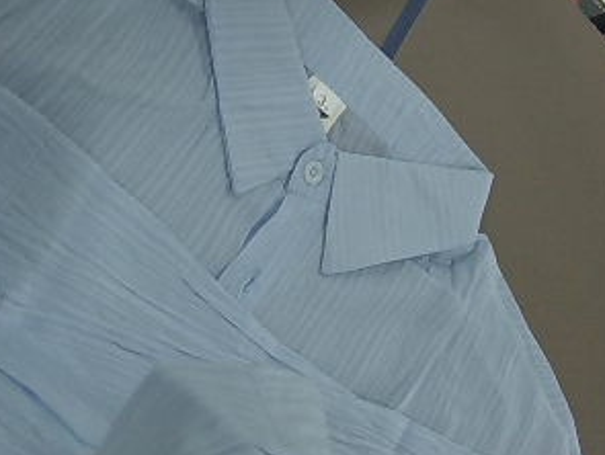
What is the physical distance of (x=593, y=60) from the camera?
2.015ft

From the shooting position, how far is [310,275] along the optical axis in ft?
1.58

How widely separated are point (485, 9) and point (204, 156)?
0.21 meters

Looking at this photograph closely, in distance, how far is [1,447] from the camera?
0.39 metres

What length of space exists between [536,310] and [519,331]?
0.063ft

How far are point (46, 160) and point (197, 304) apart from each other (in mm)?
96

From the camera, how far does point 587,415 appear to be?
23.50 inches

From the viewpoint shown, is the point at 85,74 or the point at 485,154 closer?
the point at 85,74

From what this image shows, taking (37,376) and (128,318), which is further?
(128,318)

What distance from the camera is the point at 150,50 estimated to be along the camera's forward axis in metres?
0.43

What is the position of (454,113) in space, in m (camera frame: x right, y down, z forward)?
(0.086, -0.065, 0.543)

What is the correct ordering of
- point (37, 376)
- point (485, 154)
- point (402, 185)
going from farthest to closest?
point (485, 154)
point (402, 185)
point (37, 376)

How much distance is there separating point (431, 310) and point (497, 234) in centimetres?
7.2

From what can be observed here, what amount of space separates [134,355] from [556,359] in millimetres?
281

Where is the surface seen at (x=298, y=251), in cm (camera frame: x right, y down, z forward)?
(-0.2, 1.2, 47.7)

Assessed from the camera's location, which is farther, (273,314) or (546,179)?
(546,179)

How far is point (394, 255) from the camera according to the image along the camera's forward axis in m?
0.51

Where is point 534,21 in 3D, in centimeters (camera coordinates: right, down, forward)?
(14.1, -12.5, 58.4)

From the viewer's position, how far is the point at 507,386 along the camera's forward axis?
1.826 feet

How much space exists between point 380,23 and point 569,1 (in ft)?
0.52

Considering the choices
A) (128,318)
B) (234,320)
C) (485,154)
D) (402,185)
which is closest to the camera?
(128,318)

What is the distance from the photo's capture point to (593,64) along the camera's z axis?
2.015ft

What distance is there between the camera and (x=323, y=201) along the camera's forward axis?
0.49 metres
